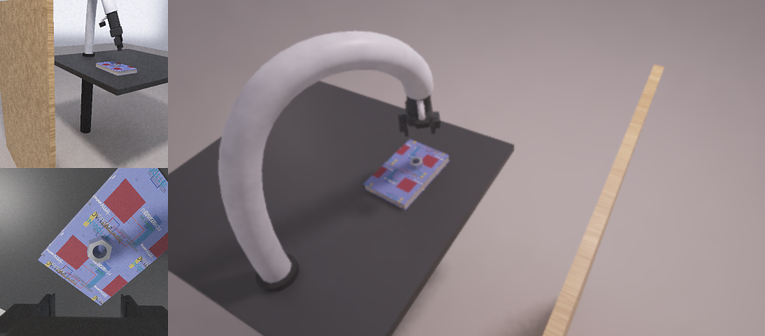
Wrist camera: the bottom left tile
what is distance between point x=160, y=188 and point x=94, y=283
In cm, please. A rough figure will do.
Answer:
17 centimetres
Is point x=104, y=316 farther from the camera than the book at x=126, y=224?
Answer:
yes
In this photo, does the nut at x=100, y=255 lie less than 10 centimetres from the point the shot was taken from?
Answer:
no
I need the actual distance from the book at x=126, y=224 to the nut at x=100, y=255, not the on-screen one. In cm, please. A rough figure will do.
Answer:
6 centimetres
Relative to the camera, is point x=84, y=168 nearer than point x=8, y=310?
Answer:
no
